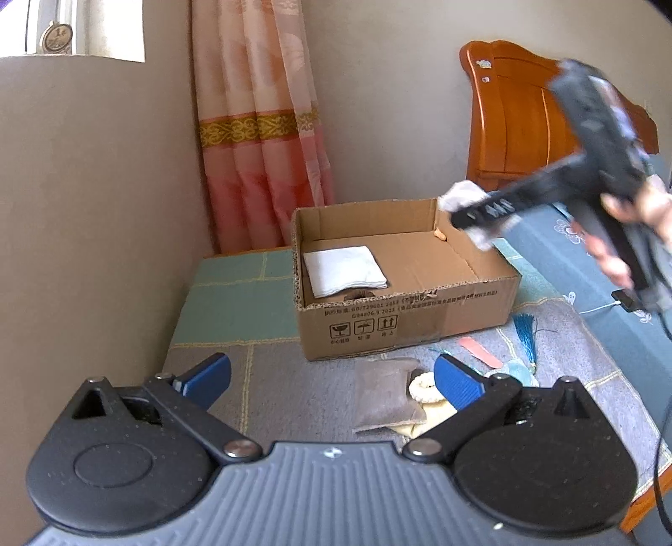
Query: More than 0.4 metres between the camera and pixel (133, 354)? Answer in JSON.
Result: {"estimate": false}
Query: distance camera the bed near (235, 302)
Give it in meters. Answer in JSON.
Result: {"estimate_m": 0.419}
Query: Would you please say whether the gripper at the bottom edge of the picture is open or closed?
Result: The gripper at the bottom edge is open.
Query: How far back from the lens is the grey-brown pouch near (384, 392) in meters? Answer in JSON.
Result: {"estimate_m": 0.268}
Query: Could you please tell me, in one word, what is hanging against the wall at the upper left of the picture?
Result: Curtain
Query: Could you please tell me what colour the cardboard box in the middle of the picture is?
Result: The cardboard box is brown.
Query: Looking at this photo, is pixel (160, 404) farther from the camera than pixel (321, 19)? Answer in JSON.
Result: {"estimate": false}
